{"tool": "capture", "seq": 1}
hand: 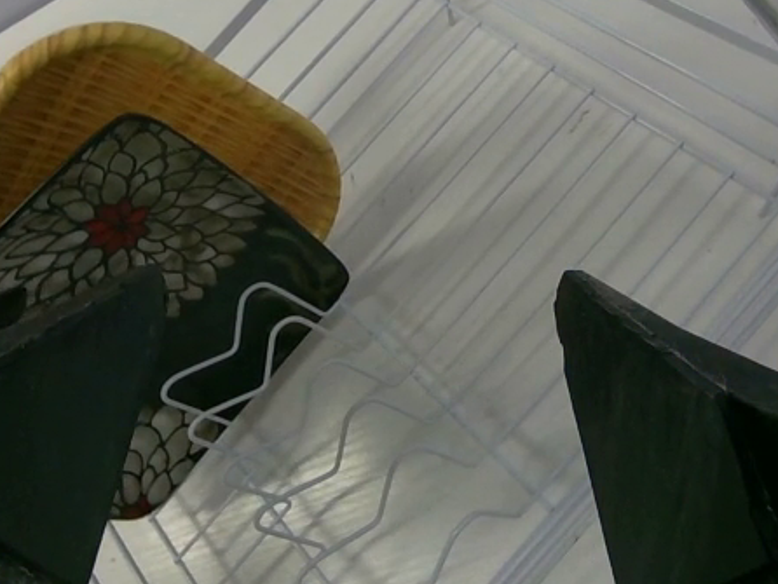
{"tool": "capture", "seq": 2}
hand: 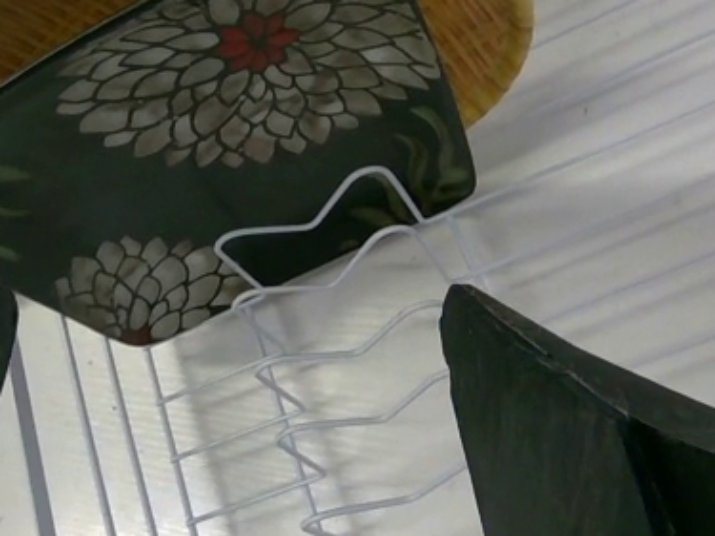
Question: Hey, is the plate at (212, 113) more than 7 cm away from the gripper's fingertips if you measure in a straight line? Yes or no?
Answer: yes

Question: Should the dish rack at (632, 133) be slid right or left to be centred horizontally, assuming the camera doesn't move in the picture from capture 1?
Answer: left

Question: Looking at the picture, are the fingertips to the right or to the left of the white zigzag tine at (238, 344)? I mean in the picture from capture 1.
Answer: right

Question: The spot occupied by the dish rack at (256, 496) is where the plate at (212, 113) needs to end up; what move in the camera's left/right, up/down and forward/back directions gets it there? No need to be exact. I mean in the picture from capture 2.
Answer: right: 2 cm, then down: 18 cm, then forward: 10 cm

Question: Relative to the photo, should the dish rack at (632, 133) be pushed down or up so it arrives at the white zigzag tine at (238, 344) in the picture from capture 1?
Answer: down

